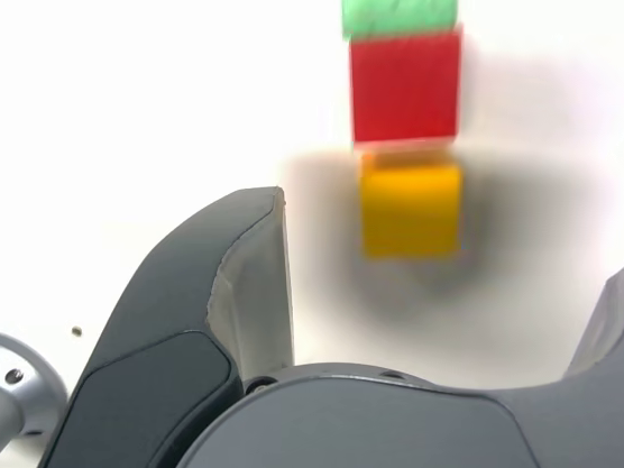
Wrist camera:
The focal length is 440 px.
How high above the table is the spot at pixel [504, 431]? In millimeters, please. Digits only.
175
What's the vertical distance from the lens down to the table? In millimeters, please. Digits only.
216
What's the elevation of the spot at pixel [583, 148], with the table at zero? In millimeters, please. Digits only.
0
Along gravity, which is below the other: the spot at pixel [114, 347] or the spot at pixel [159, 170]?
spot at pixel [159, 170]
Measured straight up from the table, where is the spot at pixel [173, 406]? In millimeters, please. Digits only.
173
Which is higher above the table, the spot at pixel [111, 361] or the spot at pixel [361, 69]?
spot at pixel [111, 361]
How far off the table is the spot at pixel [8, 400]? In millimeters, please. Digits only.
27
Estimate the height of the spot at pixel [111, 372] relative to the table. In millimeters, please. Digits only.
168
